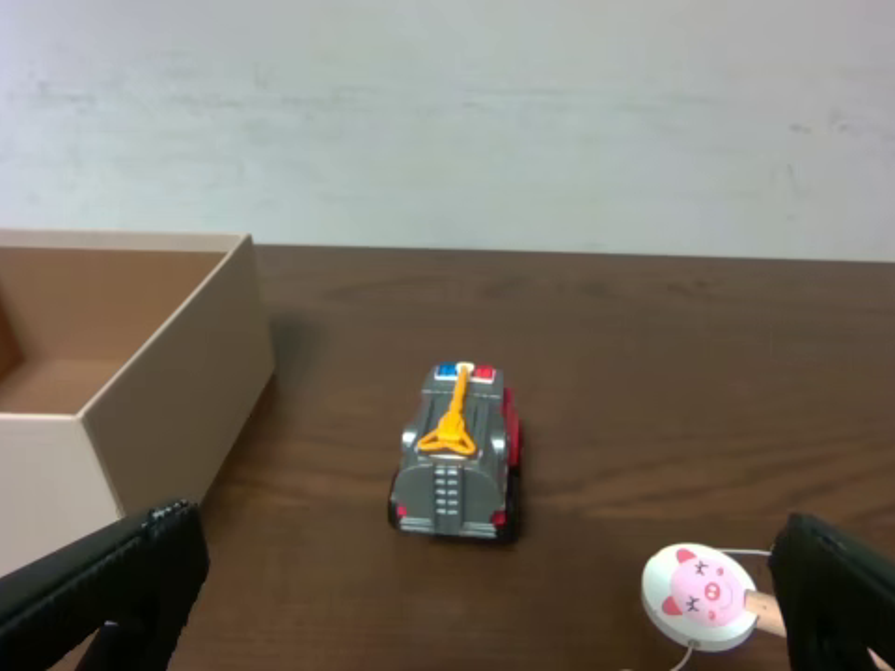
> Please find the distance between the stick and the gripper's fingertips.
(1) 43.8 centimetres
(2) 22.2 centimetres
(2) 22.2 centimetres
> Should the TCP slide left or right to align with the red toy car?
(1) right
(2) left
(2) left
